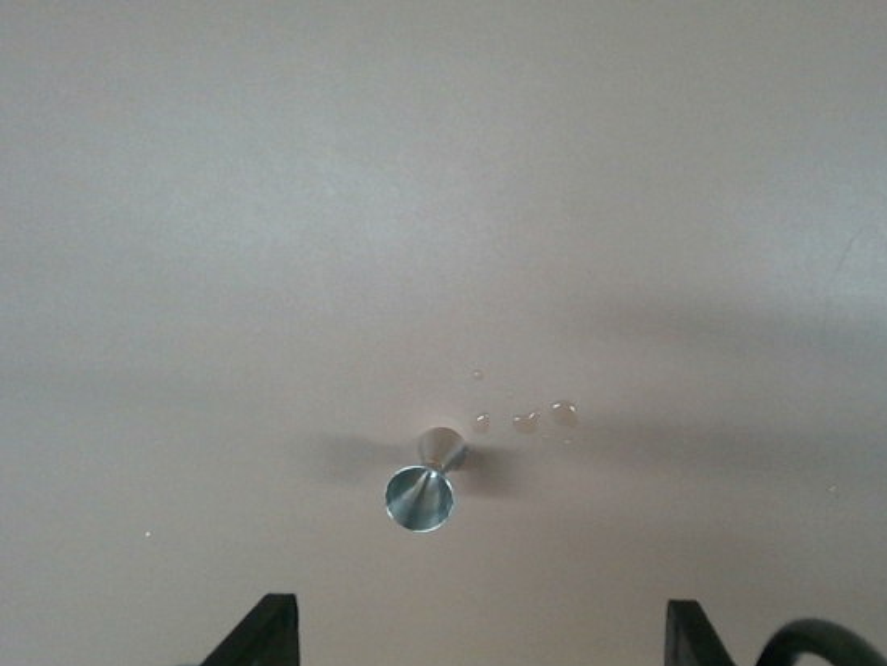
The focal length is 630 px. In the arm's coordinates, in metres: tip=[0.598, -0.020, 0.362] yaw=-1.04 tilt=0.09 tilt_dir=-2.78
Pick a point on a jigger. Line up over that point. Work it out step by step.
Jigger: at (421, 499)
Going straight down, the gripper lands at: (515, 390)
Offset right in the picture ≈ -0.064 m
Offset up in the picture ≈ -0.058 m
Picture right, in the arm's axes = (cos(yaw), sin(yaw)) = (cos(-1.04), sin(-1.04)) = (0.506, -0.862)
Picture up, in the arm's axes = (-sin(yaw), cos(yaw)) = (0.862, 0.506)
Move = offset right × picture right + offset up × picture up = -0.064 × (0.506, -0.862) + (-0.058) × (0.862, 0.506) = (-0.082, 0.026) m
Goal = tip + move = (0.598, -0.020) + (-0.082, 0.026) = (0.516, 0.006) m
Length of the move = √((-0.082)² + 0.026²) = 0.086 m
Lined up already (within 0.02 m)? 0.086 ≥ 0.02, so no
